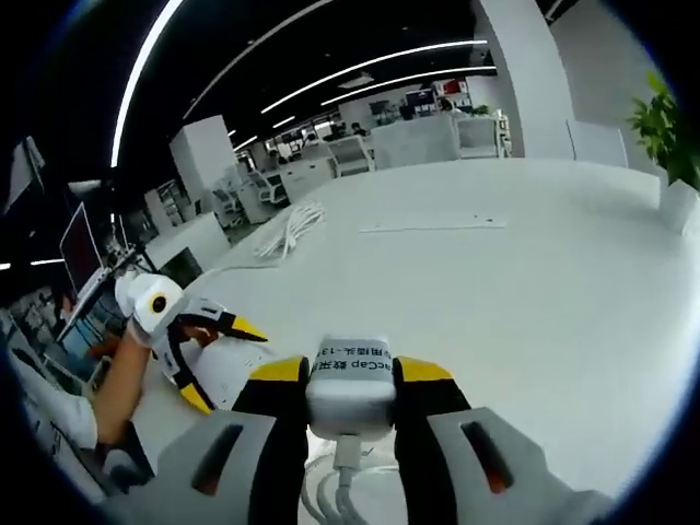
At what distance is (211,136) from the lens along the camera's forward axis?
134.19 inches

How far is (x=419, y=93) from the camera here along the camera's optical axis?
3071mm

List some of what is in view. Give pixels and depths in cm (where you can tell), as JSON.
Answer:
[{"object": "coiled white cord", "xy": [291, 228]}, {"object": "white charger", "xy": [350, 376], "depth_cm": 8.2}]

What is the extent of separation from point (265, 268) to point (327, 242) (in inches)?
5.64

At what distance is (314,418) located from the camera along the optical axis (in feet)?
0.254

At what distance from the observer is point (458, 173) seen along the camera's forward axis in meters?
0.638

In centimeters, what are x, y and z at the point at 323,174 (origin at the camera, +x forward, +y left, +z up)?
(240.2, 30.6, 99.9)

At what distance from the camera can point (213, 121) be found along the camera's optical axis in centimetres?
336.5

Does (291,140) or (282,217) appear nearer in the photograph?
(282,217)

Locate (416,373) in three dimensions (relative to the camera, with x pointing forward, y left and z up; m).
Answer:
(0.088, -0.028, -0.046)

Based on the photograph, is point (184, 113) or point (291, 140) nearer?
point (184, 113)

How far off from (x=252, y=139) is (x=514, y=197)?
5724 mm

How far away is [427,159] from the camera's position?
100.8 cm

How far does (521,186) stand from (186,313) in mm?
714

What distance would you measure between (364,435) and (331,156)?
2512 millimetres

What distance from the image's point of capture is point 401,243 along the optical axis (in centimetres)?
38.4

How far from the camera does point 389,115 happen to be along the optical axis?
3894mm

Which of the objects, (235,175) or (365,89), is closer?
(235,175)
